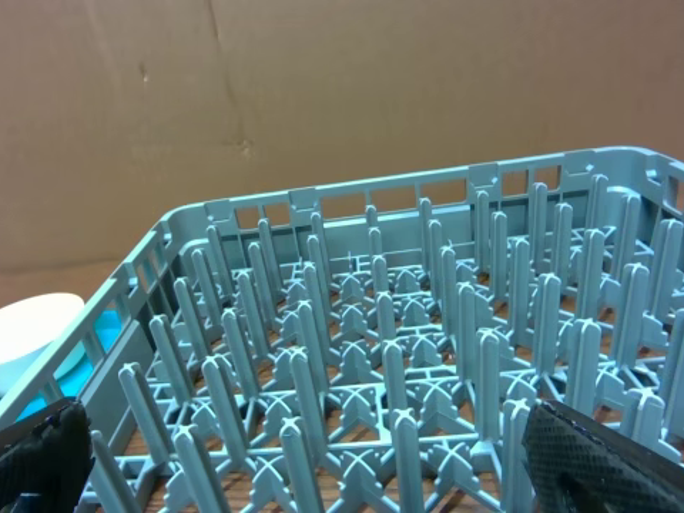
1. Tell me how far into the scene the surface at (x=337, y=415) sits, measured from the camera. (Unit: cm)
33.4 centimetres
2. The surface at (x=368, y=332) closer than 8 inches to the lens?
no
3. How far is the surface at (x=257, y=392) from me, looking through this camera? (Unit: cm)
34.6 centimetres
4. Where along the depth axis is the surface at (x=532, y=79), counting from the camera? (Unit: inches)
21.3 inches
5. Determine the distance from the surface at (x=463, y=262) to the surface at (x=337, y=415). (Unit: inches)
9.2 inches
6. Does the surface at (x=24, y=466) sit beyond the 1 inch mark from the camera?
yes
